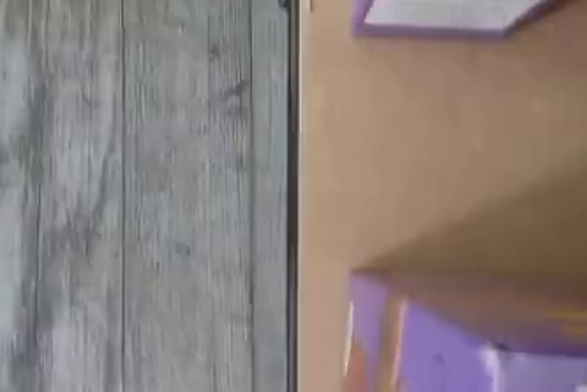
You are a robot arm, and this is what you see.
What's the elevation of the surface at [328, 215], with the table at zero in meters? 0.00
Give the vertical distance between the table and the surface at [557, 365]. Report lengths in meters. 0.20
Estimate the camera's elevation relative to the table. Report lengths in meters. 0.33
